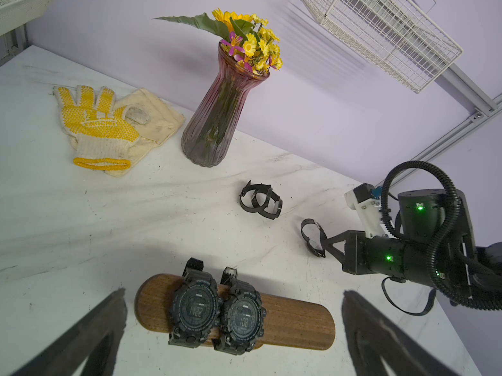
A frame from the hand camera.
**Question:** alignment move for the wooden stand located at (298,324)? Answer in a sentence.
**Answer:** That's 7.7 cm to the right and 18.5 cm down.

**Question:** Left/right offset of the watch located at (197,301) with respect to the end effector? Tell me briefly.
**Answer:** Just about 3.9 cm to the left.

**Question:** how far do the fingers have to go forward to get to the watch located at (197,301)
Answer in a sentence.
**Answer:** I'd say 8.0 cm.

